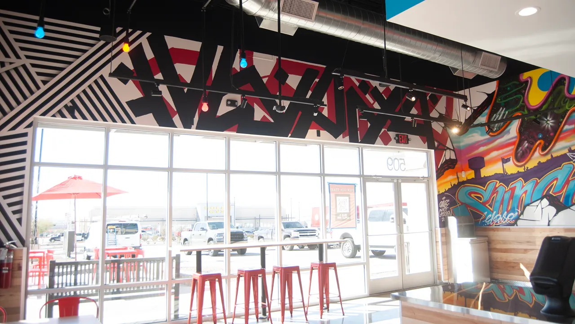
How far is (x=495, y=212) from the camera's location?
833 cm

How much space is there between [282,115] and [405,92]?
10.2ft

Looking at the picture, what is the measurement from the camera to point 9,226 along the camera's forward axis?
4.82m

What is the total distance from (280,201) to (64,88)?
11.9 ft

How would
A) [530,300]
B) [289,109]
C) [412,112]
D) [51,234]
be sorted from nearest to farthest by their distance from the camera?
[530,300] < [51,234] < [289,109] < [412,112]

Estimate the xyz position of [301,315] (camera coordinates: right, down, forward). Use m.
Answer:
(0.21, 2.31, 6.04)

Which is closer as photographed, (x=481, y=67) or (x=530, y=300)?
(x=530, y=300)

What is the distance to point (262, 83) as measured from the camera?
6.76 metres

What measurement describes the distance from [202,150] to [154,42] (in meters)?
1.72

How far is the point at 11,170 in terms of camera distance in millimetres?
4875

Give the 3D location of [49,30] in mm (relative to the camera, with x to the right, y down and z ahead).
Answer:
(-3119, -1719, 5234)

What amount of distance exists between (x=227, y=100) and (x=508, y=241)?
617 centimetres

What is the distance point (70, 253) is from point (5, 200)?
101 cm

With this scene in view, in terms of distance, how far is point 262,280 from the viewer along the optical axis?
5645mm

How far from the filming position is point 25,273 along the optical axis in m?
4.84

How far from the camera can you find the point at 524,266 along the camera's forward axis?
25.2ft

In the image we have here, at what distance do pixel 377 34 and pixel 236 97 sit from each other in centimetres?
238

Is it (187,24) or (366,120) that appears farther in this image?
(366,120)

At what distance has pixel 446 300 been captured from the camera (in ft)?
9.00

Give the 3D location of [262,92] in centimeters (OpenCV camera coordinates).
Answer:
(-42, -117, 671)

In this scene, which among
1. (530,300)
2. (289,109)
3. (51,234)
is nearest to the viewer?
(530,300)

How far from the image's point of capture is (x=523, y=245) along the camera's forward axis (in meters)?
7.72

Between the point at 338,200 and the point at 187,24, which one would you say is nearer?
the point at 187,24
